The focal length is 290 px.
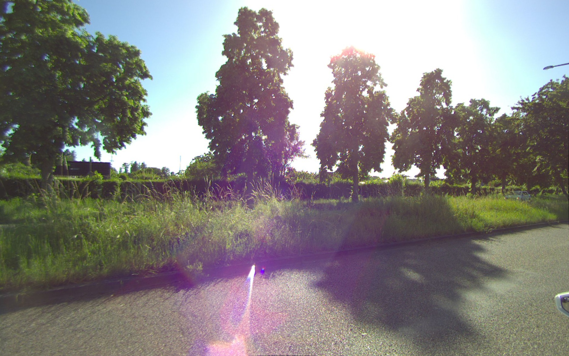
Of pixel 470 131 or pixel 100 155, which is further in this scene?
pixel 470 131

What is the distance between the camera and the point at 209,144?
23493mm

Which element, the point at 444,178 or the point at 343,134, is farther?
the point at 444,178

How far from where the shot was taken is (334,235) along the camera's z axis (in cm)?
650

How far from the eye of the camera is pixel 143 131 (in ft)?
63.1

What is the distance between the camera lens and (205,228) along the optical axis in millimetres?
5603

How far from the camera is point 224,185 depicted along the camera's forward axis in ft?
83.1

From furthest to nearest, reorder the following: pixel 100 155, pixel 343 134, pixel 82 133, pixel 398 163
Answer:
pixel 398 163
pixel 343 134
pixel 82 133
pixel 100 155

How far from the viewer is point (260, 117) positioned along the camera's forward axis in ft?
71.2

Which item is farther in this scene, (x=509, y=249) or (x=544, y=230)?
(x=544, y=230)

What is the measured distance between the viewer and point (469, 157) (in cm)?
4139

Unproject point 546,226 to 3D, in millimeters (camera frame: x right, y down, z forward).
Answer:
(9444, 1625, 10628)

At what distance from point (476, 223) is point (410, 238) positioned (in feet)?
9.93

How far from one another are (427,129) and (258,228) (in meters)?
32.6

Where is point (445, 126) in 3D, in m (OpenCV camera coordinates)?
(18.95, -6.08, 34.74)

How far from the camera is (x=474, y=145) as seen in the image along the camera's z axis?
42.0m

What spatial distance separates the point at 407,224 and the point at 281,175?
22584 mm

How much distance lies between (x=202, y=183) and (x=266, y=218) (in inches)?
738

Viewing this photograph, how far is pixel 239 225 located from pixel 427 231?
513cm

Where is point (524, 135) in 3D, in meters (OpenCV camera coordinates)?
(16.66, -3.03, 20.40)

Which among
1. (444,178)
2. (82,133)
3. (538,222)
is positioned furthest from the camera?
(444,178)

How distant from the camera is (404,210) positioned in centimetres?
932

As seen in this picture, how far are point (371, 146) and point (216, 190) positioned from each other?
46.5 feet
